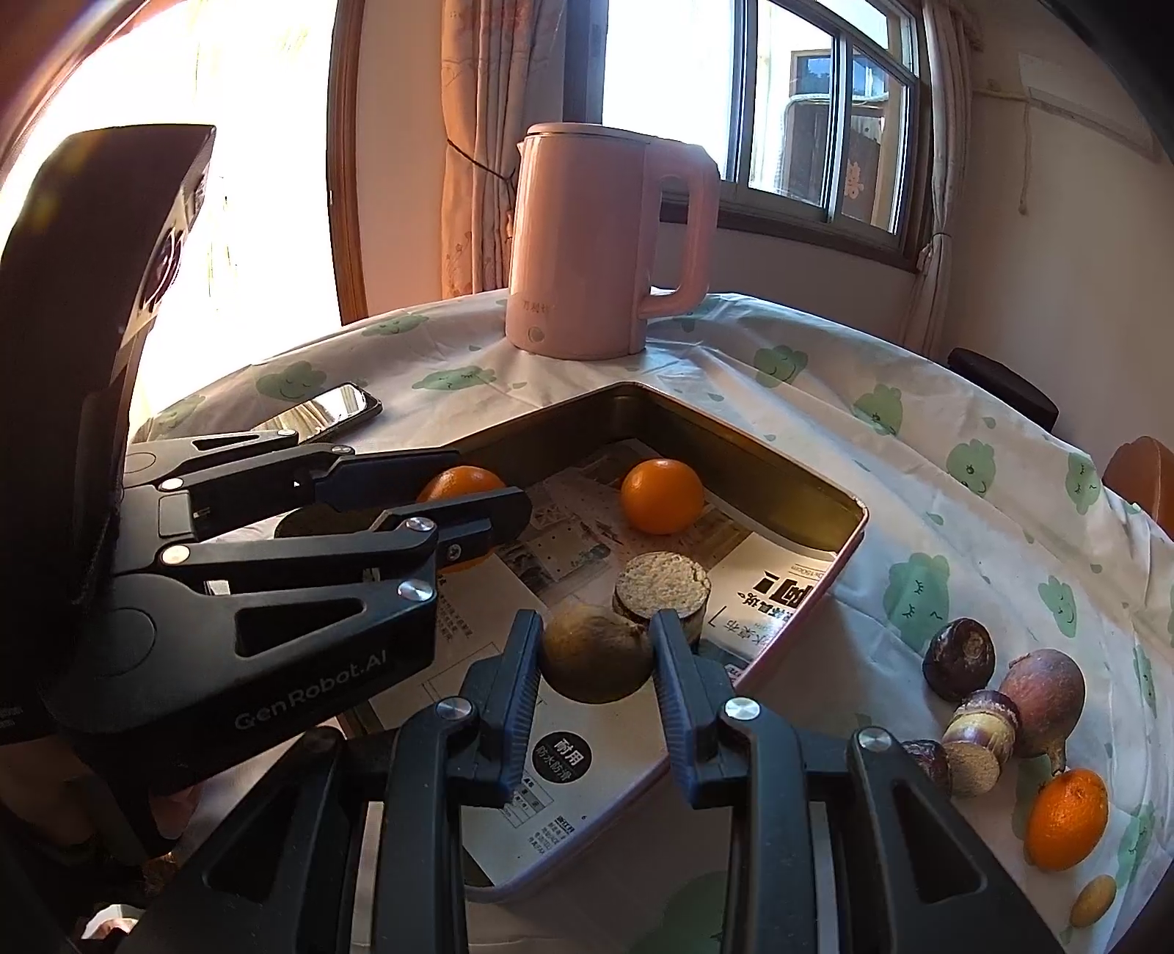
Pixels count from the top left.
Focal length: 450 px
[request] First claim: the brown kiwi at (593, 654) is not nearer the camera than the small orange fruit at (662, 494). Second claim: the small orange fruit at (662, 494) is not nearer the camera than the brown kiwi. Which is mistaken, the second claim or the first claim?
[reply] The first claim
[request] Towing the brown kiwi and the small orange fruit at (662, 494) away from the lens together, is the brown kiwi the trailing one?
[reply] Yes
